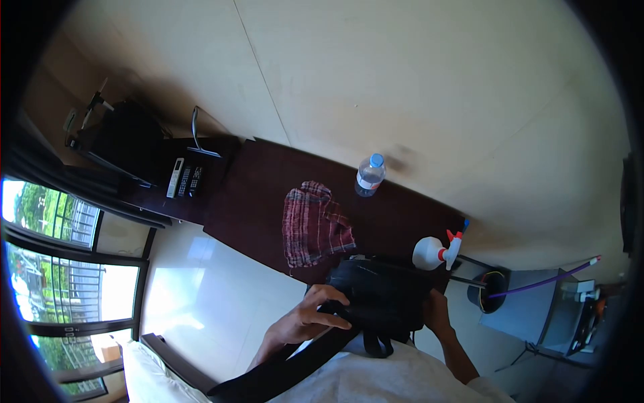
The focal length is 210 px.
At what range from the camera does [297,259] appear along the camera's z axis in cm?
62.6

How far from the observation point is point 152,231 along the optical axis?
4.545 feet

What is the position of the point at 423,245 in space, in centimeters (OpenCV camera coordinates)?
(29.8, 11.6, 54.3)

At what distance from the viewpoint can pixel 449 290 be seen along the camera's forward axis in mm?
1185

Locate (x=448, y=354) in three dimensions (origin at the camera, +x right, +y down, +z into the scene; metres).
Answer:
(0.281, 0.330, 0.303)

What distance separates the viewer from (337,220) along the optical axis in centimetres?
62.9

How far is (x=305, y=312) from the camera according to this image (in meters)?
0.293

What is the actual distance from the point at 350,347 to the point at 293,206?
472 millimetres

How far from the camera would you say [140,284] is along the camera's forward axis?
1275 millimetres

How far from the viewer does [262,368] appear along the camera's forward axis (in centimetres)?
26.5

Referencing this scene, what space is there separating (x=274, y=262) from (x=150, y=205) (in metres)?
0.736

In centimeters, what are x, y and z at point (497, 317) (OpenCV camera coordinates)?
(136.4, 86.5, 98.1)

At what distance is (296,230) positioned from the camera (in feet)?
2.131

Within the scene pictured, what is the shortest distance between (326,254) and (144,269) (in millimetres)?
1839

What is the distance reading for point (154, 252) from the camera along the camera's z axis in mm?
1382

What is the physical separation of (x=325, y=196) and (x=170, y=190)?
2.303ft
